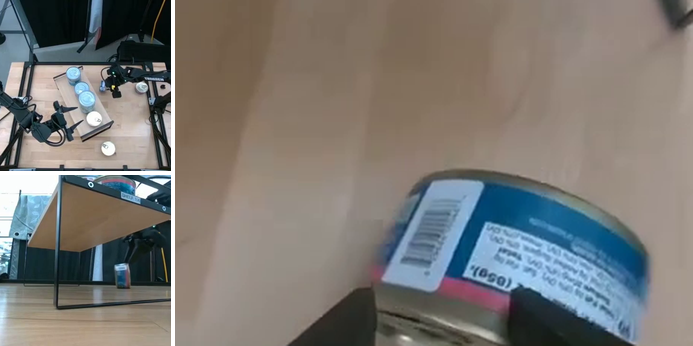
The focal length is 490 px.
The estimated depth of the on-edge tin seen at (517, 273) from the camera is four inches.
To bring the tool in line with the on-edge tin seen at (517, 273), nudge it right.
